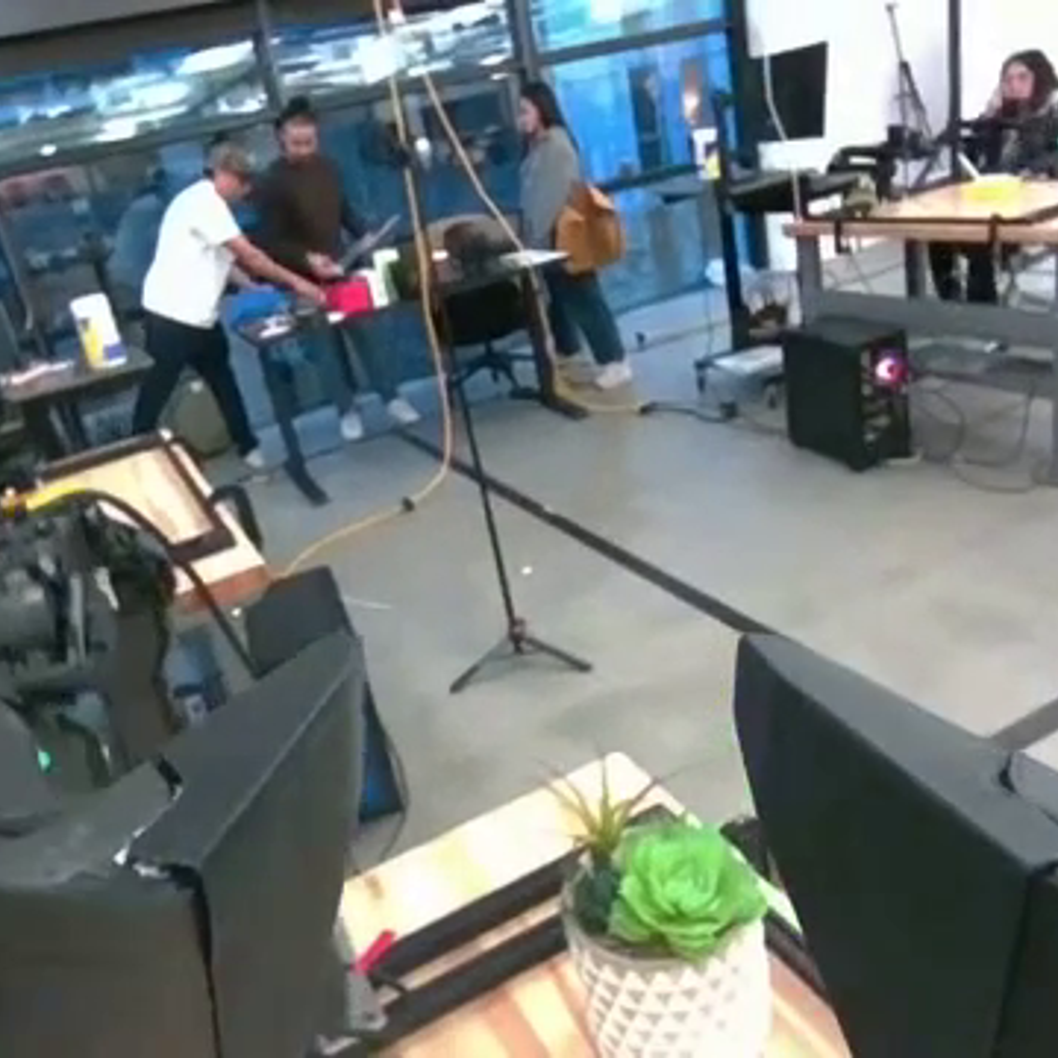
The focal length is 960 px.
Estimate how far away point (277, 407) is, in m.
4.949
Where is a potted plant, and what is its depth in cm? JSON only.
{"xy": [665, 897], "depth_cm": 60.3}
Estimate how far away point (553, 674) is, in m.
2.816
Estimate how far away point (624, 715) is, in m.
2.555
